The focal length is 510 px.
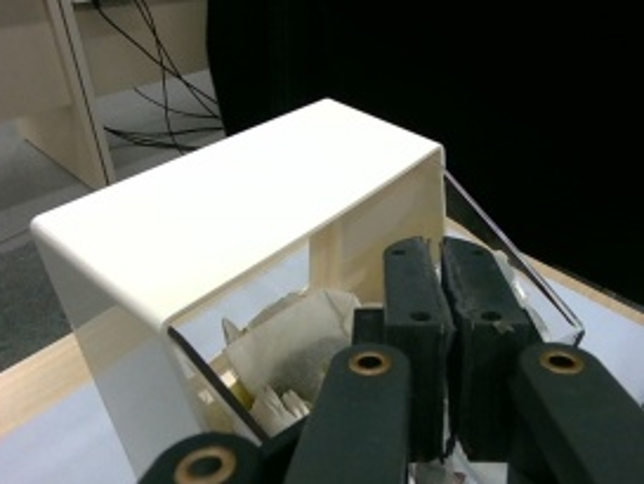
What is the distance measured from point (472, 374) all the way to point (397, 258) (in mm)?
32

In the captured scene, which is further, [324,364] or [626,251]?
[626,251]

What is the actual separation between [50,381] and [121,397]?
0.955 ft

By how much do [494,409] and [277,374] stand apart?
0.138 m

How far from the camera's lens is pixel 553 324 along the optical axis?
20.7 cm

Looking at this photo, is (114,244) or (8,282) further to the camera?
(8,282)

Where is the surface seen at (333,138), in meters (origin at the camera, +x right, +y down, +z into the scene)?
(0.006, -0.043, 0.212)

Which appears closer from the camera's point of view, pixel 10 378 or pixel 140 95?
pixel 10 378

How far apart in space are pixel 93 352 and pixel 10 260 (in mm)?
1519

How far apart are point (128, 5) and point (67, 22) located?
0.170 meters

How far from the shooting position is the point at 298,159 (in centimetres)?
19.8

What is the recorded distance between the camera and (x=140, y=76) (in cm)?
163.1

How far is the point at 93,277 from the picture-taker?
15.0cm

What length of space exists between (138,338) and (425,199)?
132mm

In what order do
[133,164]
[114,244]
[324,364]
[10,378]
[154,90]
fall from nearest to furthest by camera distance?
1. [114,244]
2. [324,364]
3. [10,378]
4. [133,164]
5. [154,90]

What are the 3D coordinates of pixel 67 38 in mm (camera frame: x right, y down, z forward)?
(-659, -532, 1440)

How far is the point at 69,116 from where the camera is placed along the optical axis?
5.387ft

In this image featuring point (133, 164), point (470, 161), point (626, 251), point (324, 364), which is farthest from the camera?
point (133, 164)

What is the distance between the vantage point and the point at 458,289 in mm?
89

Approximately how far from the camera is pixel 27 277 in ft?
4.790

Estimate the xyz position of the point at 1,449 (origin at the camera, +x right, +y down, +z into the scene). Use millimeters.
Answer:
(-215, 141, 378)

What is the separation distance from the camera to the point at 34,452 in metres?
0.375

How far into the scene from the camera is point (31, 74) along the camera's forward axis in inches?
56.89
